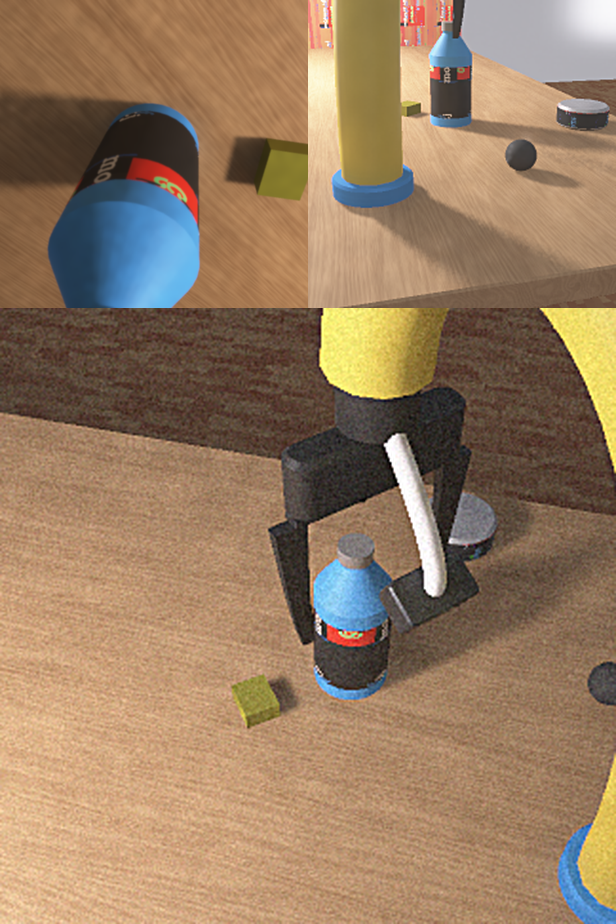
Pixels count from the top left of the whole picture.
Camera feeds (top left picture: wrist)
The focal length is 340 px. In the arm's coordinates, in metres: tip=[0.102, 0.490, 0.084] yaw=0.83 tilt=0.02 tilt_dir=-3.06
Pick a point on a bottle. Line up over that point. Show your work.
Bottle: at (132, 220)
Spot straight below the gripper: (179, 80)
Error right in the image ≈ -0.013 m
Error up in the image ≈ -0.021 m
Image right, in the arm's axes = (cos(yaw), sin(yaw)) = (cos(0.83), sin(0.83)) = (0.675, 0.738)
Image up, in the arm's axes = (-sin(yaw), cos(yaw)) = (-0.738, 0.675)
Move = error right · image right + error up · image up = -0.013 · (0.675, 0.738) + (-0.021) · (-0.738, 0.675) = (0.007, -0.024) m
New position = tip + move = (0.102, 0.490) + (0.007, -0.024) = (0.109, 0.466) m
Distance to move = √(0.007² + (-0.024)²) = 0.025 m
Lined up before the move (within 0.02 m)? 0.025 ≥ 0.02, so no
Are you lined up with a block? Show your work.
Block: at (284, 169)
Spot straight below the gripper: (179, 80)
Error right in the image ≈ 0.075 m
Error up in the image ≈ -0.057 m
Image right, in the arm's axes = (cos(yaw), sin(yaw)) = (cos(0.83), sin(0.83)) = (0.675, 0.738)
Image up, in the arm's axes = (-sin(yaw), cos(yaw)) = (-0.738, 0.675)
Move = error right · image right + error up · image up = 0.075 · (0.675, 0.738) + (-0.057) · (-0.738, 0.675) = (0.093, 0.017) m
New position = tip + move = (0.102, 0.490) + (0.093, 0.017) = (0.195, 0.507) m
Distance to move = √(0.093² + 0.017²) = 0.095 m
Lined up (within 0.02 m)? 0.095 ≥ 0.02, so no
